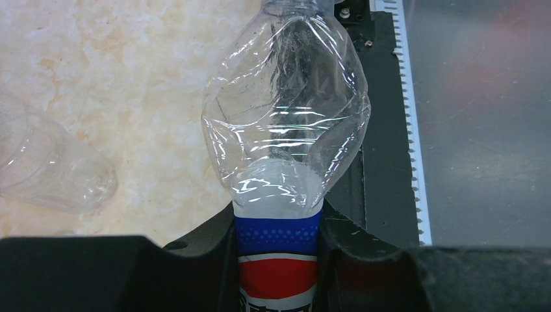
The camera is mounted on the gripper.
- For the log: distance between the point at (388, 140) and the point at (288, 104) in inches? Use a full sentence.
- In the real scene, the point at (388, 140) and the point at (288, 104) are separated by 10.0 in, point to point.
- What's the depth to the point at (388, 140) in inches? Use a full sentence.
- Along the camera's viewing axis, the point at (388, 140) is 12.3 in out.
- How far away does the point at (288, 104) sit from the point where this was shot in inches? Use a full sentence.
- The distance between the lens and the point at (288, 104) is 3.5 in.
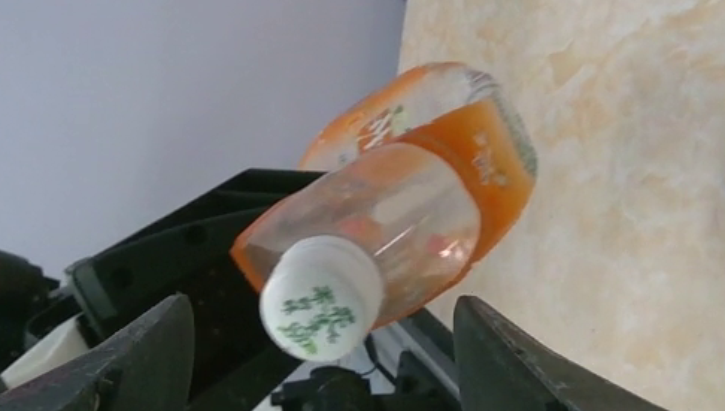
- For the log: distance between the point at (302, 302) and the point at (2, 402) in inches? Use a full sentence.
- In the real scene, the point at (302, 302) and the point at (2, 402) are separated by 3.6 in, point to point.
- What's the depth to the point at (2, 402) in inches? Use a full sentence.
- Along the camera's viewing axis, the point at (2, 402) is 3.2 in out.
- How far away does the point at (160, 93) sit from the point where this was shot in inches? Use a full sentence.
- The distance between the lens and the point at (160, 93) is 29.4 in.
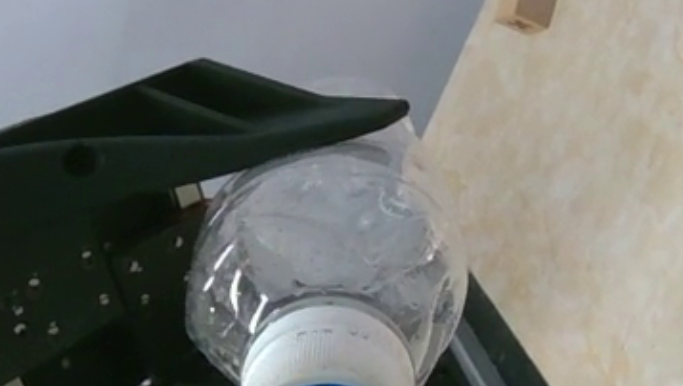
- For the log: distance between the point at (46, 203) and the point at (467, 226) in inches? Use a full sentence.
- In the real scene, the point at (46, 203) and the point at (467, 226) are separated by 18.1 in, point to point.
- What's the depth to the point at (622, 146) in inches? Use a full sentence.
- Along the camera's viewing axis, the point at (622, 146) is 19.1 in out.
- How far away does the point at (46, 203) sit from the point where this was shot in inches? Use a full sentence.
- The distance between the lens and the point at (46, 203) is 8.0 in.
